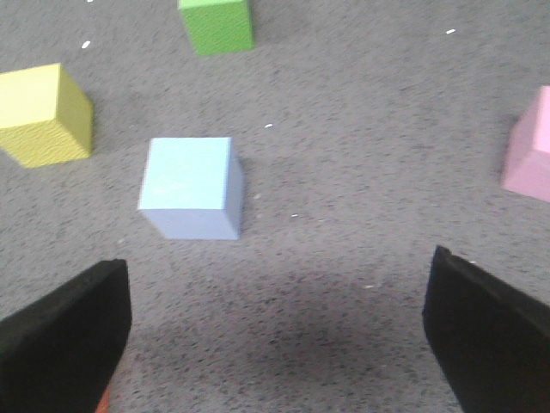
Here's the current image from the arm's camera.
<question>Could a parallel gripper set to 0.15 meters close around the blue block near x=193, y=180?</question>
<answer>Yes</answer>
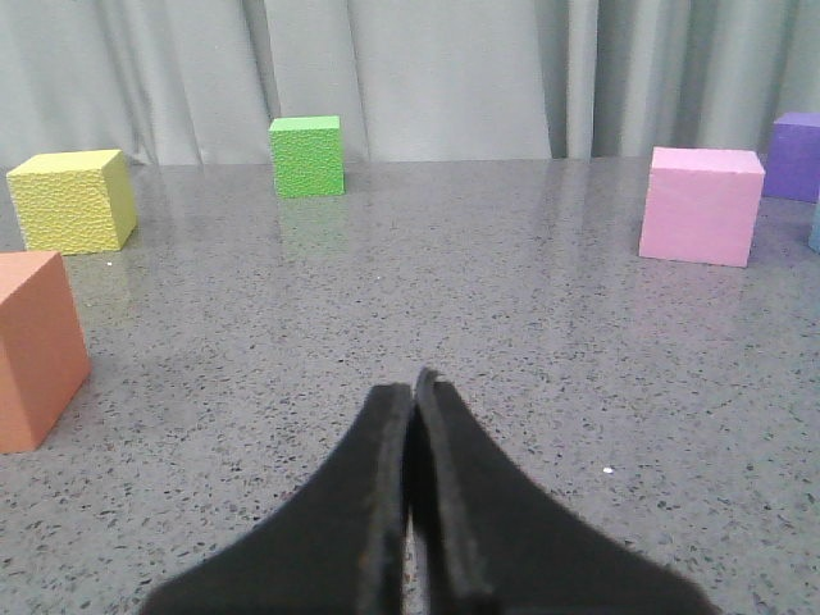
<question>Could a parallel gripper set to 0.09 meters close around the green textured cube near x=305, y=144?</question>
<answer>Yes</answer>
